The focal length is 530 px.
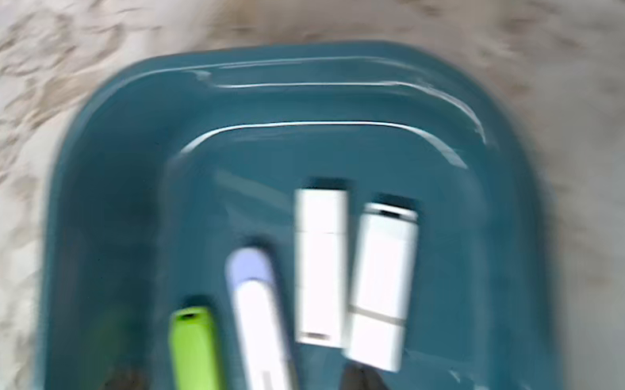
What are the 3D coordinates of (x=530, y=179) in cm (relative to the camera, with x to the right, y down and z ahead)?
(5.5, -0.5, 14.8)

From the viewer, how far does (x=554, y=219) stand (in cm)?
20.8

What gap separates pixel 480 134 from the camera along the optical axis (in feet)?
0.526

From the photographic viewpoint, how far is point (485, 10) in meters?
0.210

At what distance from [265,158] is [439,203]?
2.84 inches

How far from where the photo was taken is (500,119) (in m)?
0.149

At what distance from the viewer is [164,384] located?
0.246 m

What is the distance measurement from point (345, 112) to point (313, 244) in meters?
0.051

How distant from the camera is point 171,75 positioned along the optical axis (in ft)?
0.579

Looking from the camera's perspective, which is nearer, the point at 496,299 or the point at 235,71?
the point at 235,71

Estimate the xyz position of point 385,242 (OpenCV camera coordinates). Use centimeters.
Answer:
(2.6, 1.5, 21.3)

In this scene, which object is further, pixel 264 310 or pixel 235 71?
pixel 264 310

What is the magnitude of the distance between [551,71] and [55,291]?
0.196 meters

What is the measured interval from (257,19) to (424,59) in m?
0.108

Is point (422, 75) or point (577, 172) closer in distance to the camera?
point (422, 75)

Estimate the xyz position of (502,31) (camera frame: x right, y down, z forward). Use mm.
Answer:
(72, -60, 209)

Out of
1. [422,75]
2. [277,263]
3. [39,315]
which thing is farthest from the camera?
[277,263]

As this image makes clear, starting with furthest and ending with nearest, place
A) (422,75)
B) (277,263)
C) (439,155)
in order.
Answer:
(277,263)
(439,155)
(422,75)

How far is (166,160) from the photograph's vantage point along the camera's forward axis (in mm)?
237

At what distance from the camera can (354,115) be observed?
0.218 metres

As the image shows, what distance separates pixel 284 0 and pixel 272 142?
0.198 feet

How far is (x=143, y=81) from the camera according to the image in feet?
0.587

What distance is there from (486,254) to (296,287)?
0.074m
